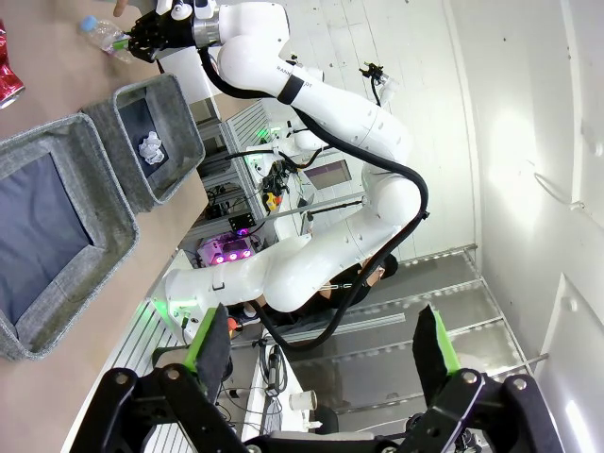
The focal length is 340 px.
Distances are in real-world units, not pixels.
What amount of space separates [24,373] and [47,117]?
1.227ft

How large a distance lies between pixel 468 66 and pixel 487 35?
0.54m

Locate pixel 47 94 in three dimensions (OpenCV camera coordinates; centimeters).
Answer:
(-41.1, -21.7, 40.4)

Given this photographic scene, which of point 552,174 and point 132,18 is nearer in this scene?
point 132,18

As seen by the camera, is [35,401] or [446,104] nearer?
[35,401]

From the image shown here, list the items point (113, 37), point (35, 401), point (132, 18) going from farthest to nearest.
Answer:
1. point (132, 18)
2. point (113, 37)
3. point (35, 401)

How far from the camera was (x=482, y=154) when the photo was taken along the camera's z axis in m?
3.03

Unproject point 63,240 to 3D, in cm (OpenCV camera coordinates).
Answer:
(-35.4, 1.3, 41.4)

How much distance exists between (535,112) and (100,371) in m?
2.64

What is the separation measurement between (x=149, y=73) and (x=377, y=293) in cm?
356.8

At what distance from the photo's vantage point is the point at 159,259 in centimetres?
66.5

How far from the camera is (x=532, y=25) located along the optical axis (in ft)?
5.18

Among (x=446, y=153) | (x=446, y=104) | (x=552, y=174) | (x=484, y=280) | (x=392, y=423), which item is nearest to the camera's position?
(x=552, y=174)

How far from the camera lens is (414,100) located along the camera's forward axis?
3.08 m

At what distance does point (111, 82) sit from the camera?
1.899ft

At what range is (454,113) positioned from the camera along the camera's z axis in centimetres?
308.6

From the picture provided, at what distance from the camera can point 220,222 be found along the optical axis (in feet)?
6.80

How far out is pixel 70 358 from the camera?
377mm

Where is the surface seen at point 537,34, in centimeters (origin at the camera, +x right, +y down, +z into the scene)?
(148.7, -126.3, 157.1)

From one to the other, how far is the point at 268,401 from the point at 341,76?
2.89m

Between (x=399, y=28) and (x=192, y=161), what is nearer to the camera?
(x=192, y=161)

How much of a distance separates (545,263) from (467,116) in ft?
5.42

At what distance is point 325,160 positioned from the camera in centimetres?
269.0
